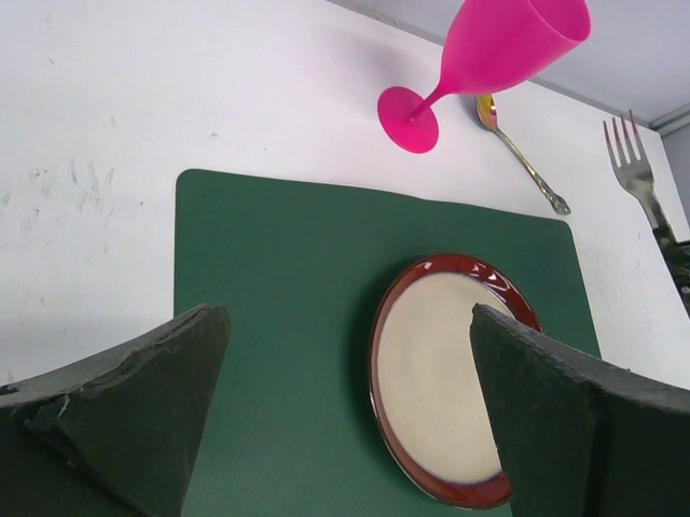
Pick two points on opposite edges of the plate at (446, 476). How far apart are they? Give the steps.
Real size ≈ 19.5 cm
Opposite edges: (426, 492), (470, 256)
Size in pixels = √((470 − 426)² + (492 − 256)²) = 240 px
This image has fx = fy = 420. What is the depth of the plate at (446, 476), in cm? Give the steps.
Distance = focal length × real size / size in pixels = 420 × 19.5 / 240 = 34.1 cm
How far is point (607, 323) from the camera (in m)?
0.49
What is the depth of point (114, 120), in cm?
28.7
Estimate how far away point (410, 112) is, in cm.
42.5
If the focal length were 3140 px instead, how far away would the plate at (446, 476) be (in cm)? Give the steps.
Distance = focal length × real size / size in pixels = 3140 × 19.5 / 240 = 255.1 cm
